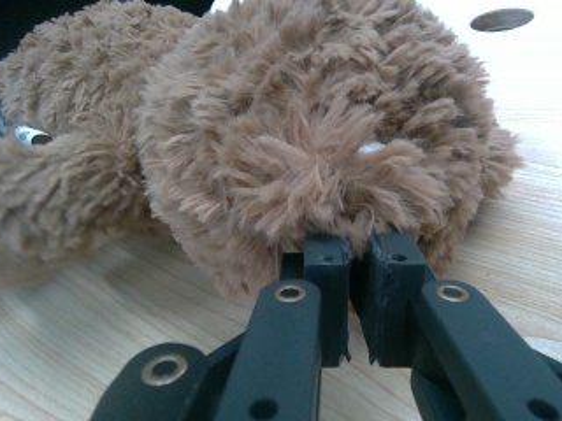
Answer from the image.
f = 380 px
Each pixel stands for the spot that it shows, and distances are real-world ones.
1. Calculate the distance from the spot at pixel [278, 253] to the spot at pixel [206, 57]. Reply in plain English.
It's about 5.4 cm.
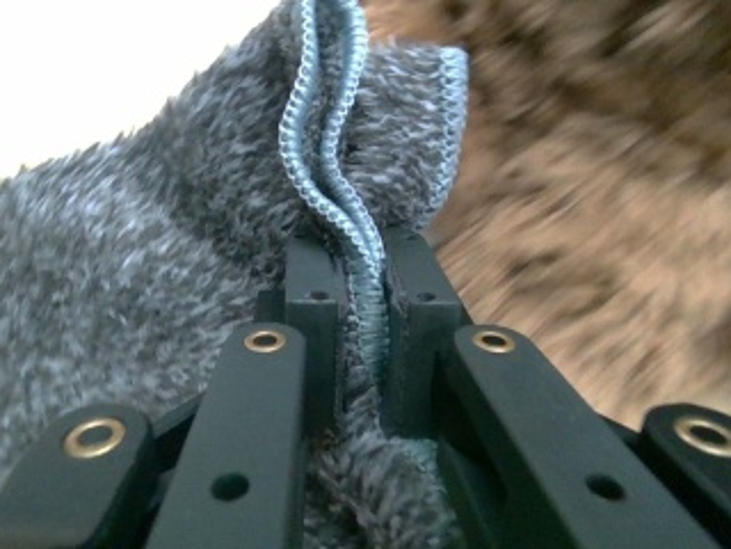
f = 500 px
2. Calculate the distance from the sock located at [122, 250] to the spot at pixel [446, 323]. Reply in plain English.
It's about 7.8 cm.
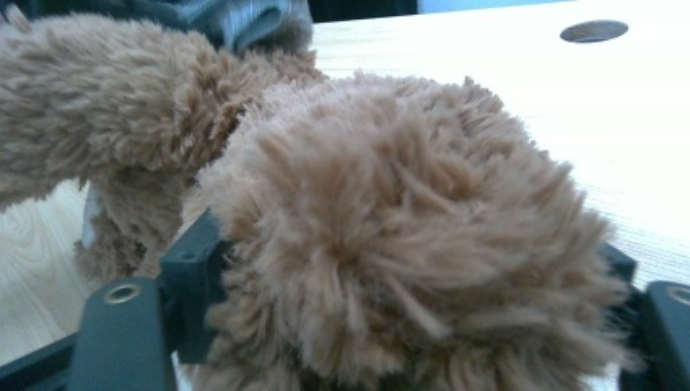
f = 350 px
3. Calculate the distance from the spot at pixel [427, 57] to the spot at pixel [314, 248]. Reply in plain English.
It's about 35.8 cm.
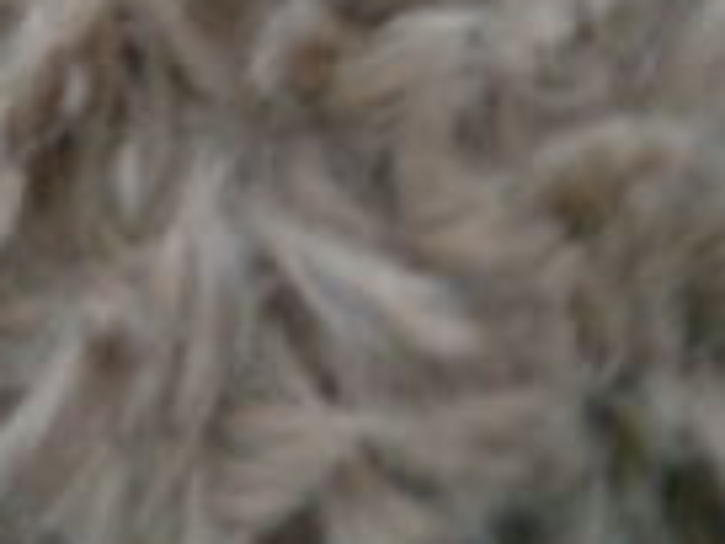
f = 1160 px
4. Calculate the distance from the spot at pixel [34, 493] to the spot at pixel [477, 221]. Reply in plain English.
It's about 3.0 cm.
